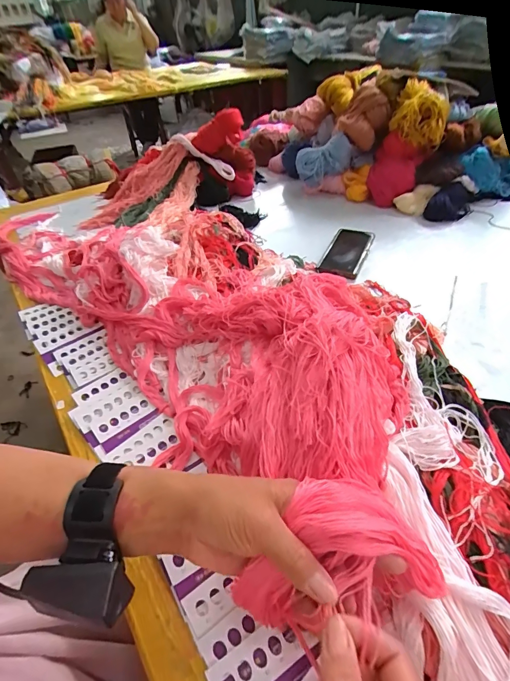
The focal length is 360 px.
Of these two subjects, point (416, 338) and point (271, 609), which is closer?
point (271, 609)

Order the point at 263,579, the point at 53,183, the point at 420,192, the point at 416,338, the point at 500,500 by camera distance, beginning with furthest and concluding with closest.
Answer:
1. the point at 53,183
2. the point at 420,192
3. the point at 416,338
4. the point at 500,500
5. the point at 263,579

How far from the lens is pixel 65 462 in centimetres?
28.5

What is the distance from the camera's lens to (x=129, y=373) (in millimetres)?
494

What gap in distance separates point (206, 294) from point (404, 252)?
1.376 ft

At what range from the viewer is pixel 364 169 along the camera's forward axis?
2.942ft

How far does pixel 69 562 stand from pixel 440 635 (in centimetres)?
26.2

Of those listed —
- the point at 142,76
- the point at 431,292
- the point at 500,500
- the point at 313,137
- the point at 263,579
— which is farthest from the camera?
the point at 142,76

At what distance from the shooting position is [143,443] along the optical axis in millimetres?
417

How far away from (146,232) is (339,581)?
568mm

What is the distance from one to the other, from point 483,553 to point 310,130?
1007 mm

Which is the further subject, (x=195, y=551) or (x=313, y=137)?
(x=313, y=137)

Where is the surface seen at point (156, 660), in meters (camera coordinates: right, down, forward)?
(-0.076, 0.246, 0.278)

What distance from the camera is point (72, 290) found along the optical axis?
0.64m

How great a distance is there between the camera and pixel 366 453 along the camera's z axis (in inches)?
12.54

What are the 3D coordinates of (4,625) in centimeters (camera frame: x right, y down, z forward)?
(-22.4, 25.5, 32.4)

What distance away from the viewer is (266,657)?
274 millimetres

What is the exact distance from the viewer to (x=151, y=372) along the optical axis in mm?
477

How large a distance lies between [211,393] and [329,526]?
23.7cm

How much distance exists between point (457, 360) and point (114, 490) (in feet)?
1.41

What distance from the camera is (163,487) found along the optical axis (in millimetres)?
264

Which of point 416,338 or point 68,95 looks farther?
point 68,95

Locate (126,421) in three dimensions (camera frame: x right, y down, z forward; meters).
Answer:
(-0.156, 0.098, 0.439)
